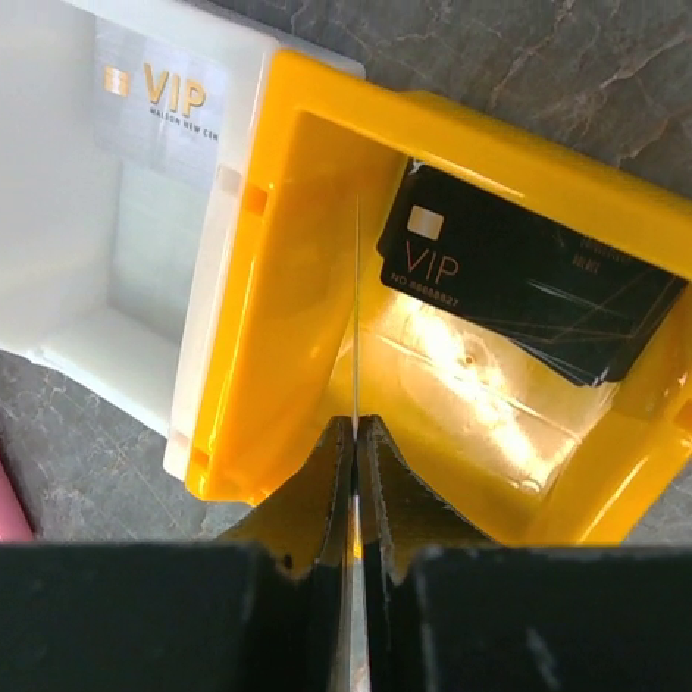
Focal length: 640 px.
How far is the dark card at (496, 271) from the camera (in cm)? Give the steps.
Real span ≈ 8.9 cm
Opposite edges: (387, 223), (647, 339)
Apparent span = √((647 - 387)² + (339 - 223)²) = 285 px
Distance from the camera = focal length × real span / apparent span = 640 × 8.9 / 285 = 20.0 cm
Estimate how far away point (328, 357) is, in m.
0.25
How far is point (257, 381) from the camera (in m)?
0.20
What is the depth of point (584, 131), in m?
0.19
